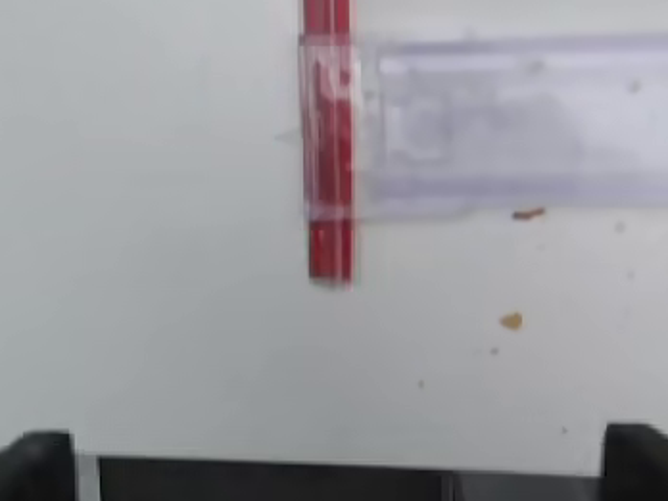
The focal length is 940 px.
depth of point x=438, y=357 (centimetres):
22.3
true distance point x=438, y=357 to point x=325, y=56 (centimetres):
7.5
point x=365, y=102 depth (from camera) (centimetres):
20.8
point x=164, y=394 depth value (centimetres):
23.2
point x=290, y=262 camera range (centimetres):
22.0
